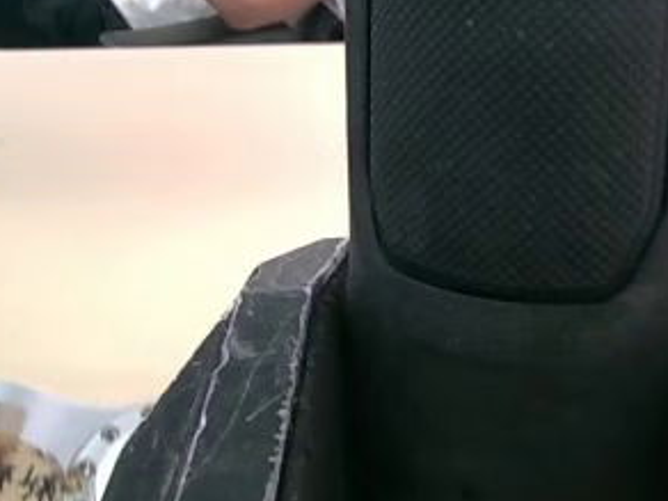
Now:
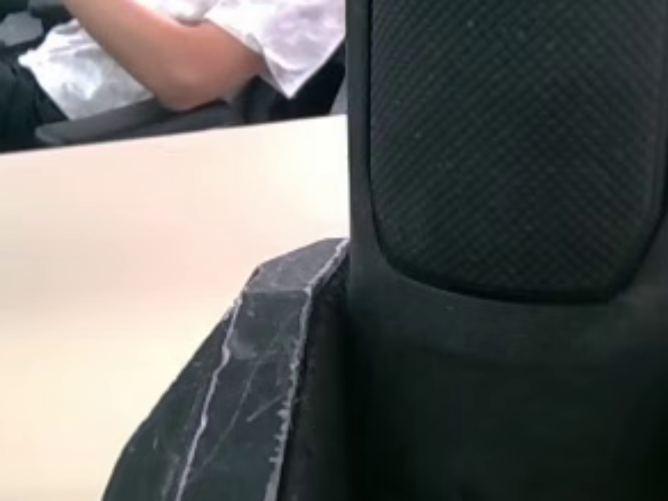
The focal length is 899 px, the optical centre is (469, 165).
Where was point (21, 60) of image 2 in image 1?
out of view
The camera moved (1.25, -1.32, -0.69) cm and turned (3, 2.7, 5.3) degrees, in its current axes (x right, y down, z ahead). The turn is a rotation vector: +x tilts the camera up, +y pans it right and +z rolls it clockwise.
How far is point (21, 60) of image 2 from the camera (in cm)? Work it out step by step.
Same point in image 1: out of view, so can't triangulate
Estimated depth ≈ 129.1 cm
